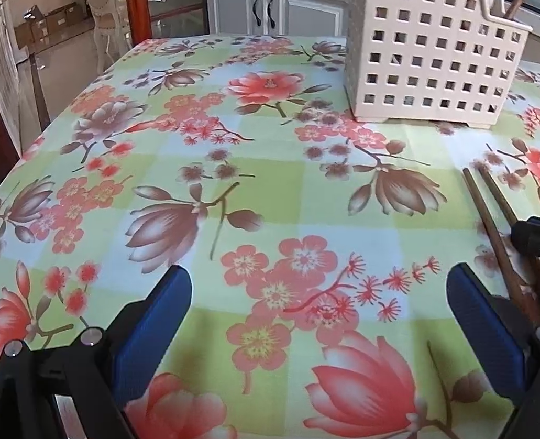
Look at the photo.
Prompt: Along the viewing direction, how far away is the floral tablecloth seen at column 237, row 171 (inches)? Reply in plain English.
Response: Depth: 8.7 inches.

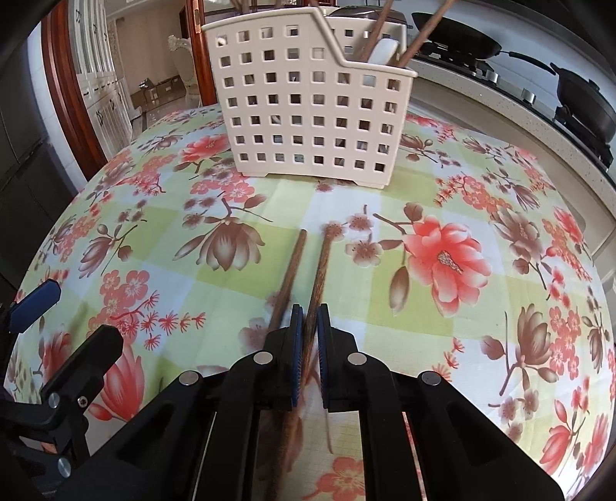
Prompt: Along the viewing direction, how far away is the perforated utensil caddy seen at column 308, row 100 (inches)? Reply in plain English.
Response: Depth: 5.7 inches.

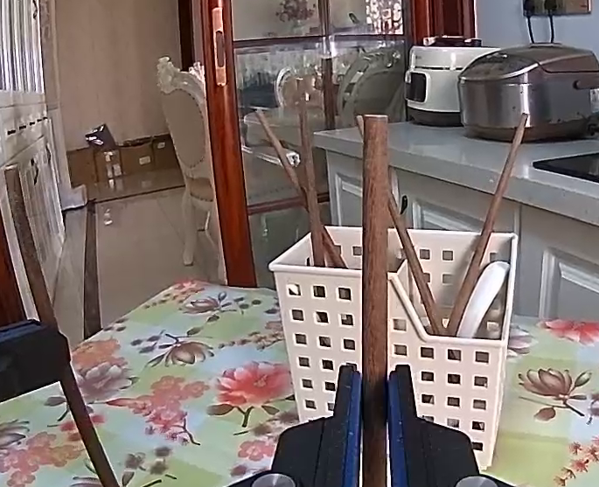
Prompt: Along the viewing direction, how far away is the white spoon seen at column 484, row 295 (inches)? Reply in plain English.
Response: Depth: 13.7 inches.

